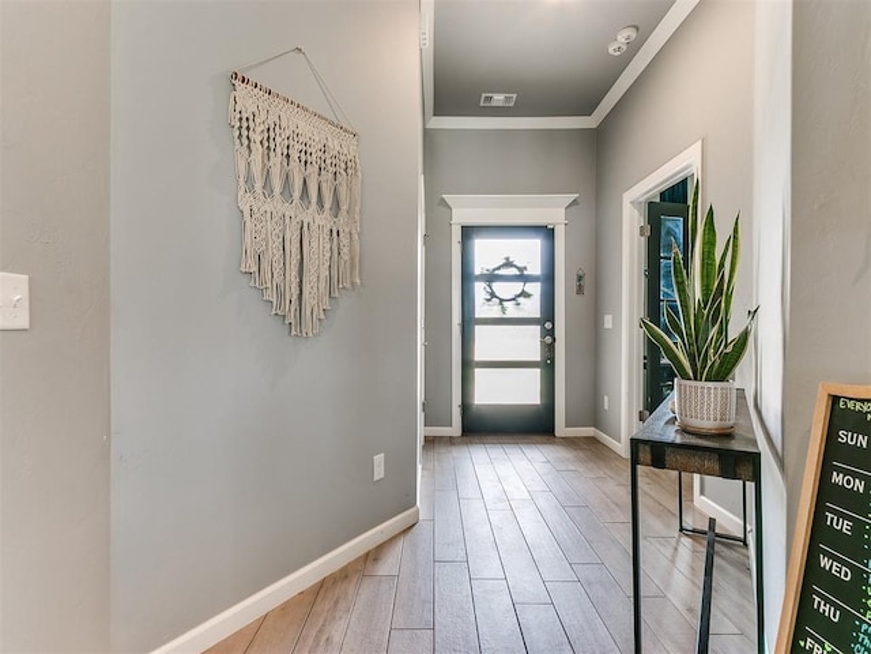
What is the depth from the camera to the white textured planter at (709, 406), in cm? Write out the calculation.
Edge pixels: (674, 406), (736, 406)
Actual span across the view: about 17.6 cm
Span in the image = 736 - 674 = 62 px
Focal length: about 440 px
Distance from the camera = focal length * actual span / span in the image = 440 * 17.6 / 62 = 124.9 cm
